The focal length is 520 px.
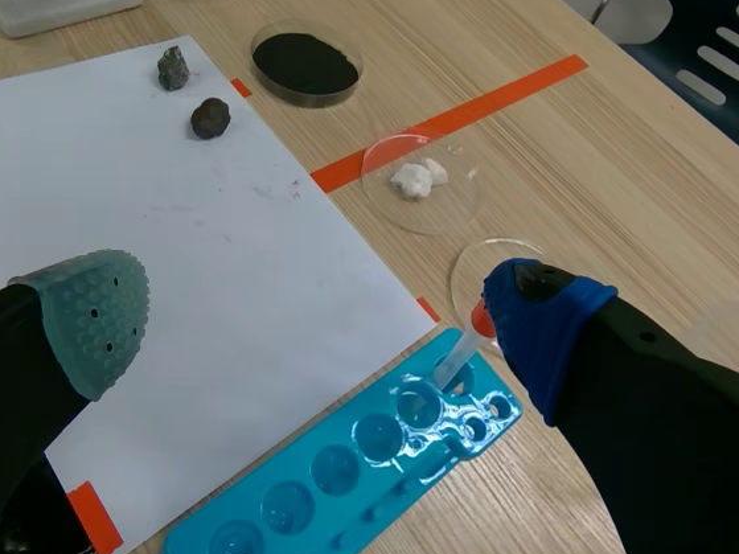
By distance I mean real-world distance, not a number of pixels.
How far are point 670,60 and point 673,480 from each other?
1243mm

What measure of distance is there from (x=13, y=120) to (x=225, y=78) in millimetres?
143

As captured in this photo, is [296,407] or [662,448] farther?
[296,407]

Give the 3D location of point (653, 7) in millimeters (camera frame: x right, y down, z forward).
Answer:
(568, -539, 1008)

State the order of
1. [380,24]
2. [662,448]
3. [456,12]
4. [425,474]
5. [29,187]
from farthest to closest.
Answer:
[456,12] > [380,24] > [29,187] > [425,474] > [662,448]

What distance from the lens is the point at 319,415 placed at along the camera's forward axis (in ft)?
0.933

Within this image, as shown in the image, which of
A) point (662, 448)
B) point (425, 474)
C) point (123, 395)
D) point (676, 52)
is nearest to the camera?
point (662, 448)

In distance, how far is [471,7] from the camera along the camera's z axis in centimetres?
50.1

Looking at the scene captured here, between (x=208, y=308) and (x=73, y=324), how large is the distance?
0.208 metres

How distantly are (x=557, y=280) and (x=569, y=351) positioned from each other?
0.56 inches

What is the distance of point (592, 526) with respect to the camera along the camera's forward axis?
0.947ft

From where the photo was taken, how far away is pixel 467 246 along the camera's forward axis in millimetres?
361

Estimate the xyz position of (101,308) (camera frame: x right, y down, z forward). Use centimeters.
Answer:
(-5.3, 0.6, 10.1)

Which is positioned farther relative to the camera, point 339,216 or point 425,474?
point 339,216

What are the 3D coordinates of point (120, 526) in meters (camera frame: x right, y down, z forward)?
(-0.115, 0.116, 0.240)

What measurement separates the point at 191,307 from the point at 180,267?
2.7cm

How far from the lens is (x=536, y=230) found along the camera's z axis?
0.383 metres

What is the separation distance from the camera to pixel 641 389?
3.17 inches

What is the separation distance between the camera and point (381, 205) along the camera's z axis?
36.1 centimetres

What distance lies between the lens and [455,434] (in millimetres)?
222

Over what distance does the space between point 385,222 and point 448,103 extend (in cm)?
14.1

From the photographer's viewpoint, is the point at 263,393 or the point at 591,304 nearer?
the point at 591,304

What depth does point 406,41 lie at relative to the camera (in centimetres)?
45.3
